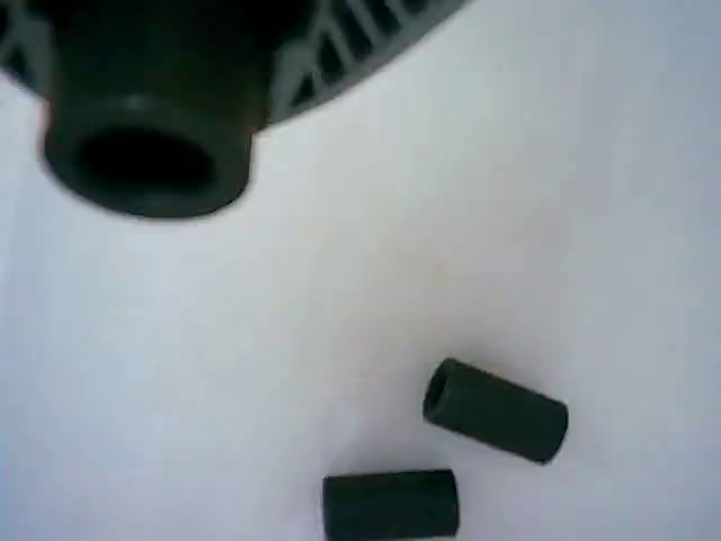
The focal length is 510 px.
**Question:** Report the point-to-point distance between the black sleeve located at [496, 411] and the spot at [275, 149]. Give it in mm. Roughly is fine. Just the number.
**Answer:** 203

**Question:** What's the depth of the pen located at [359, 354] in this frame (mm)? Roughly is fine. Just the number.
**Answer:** pen not found

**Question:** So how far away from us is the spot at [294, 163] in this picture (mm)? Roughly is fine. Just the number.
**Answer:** 323

